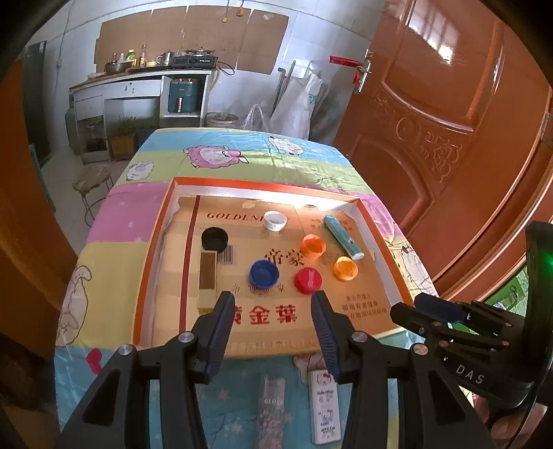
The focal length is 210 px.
If you packed items into a bag while scanning the picture left to right, would the black cap @ <214, 239> go in after the orange cap @ <314, 245>?
no
If this photo were turned upside down, would the brown bar show up to the right or left of the orange cap @ <314, 245>?
right
In a re-render with exponential distance fog, which would show stronger contrast, the brown bar or the teal lighter @ <343, 237>?
the brown bar
Which side of the white lighter @ <324, 401> is the inner side, facing the brown bar, in the image, left or right?
left
